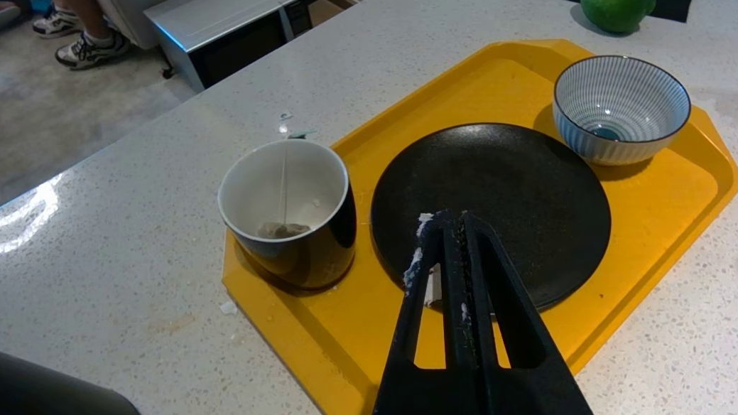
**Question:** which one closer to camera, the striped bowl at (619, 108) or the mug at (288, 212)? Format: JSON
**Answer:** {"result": "mug"}

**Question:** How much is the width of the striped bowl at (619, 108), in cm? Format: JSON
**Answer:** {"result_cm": 11.8}

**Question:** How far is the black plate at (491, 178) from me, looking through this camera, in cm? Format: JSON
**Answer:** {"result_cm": 42.9}

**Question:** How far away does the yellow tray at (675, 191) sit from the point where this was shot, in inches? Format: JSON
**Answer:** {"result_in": 16.6}

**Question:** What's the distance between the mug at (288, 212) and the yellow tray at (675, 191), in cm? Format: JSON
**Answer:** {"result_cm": 34.5}

